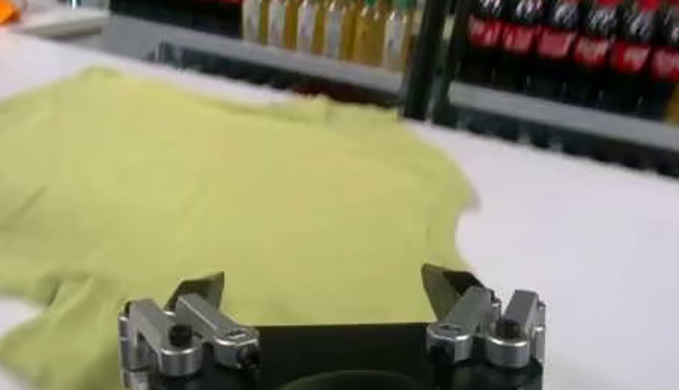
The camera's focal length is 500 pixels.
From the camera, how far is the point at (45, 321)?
The estimated depth of the point at (45, 321) from the camera is 10.9 in.
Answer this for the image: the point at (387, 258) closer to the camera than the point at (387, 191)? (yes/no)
Yes
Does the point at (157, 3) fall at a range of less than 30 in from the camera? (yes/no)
No
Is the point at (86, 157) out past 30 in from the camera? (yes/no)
No
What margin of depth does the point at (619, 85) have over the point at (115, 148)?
The depth gap between the point at (115, 148) and the farther point at (619, 85) is 21.2 in.
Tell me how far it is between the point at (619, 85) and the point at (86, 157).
From the point at (619, 85) to the point at (86, 157) it is 39.4 in.
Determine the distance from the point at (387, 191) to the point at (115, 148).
A straight line from the point at (387, 191) to the point at (115, 148) would be 10.8 in long.
